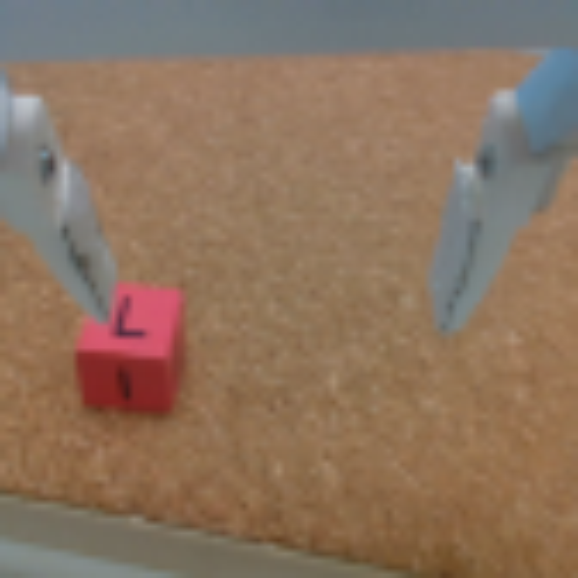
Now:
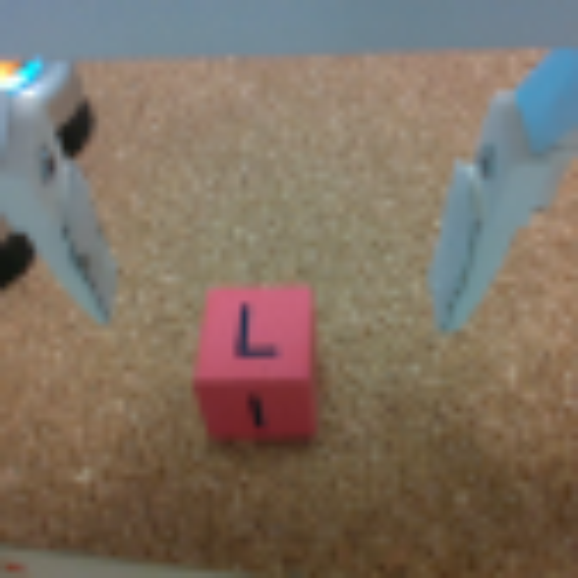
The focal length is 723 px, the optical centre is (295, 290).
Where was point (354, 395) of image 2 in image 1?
[207, 385]
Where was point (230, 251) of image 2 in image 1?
[126, 260]
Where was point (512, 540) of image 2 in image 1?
[309, 501]
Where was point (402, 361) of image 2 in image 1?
[252, 363]
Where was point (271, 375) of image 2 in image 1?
[139, 353]
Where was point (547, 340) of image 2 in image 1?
[366, 359]
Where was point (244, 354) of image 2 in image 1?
[119, 334]
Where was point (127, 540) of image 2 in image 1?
[0, 476]
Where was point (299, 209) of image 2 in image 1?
[190, 235]
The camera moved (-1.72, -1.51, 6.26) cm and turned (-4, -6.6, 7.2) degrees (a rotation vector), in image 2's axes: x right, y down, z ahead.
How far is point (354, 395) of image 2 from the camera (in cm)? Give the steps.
Same point in image 1: (207, 385)
Lens distortion: small
With the camera's turn undone = (207, 385) rotated by (4, 6.6, -7.2) degrees = (300, 339)
Parallax in y = 339 - 395 = -56 px
Pixels from centre = 339 - 290 = 49 px
Depth = (focal length × move down - pixels from centre × move ahead) / parallax = (723 × (-1.51) - 49 × 6.26) / (-56) = (-1091.73 - 306.74) / (-56) = -1398.47 / (-56) = 25.0 cm
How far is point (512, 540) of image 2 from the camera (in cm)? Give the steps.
Same point in image 1: (309, 501)
Lens distortion: small
With the camera's turn undone = (309, 501) rotated by (4, 6.6, -7.2) degrees = (415, 441)
Parallax in y = 441 - 540 = -99 px
Pixels from centre = 441 - 290 = 151 px
Depth = (focal length × move down - pixels from centre × move ahead) / parallax = (723 × (-1.51) - 151 × 6.26) / (-99) = (-1091.73 - 945.26) / (-99) = -2036.99 / (-99) = 20.6 cm
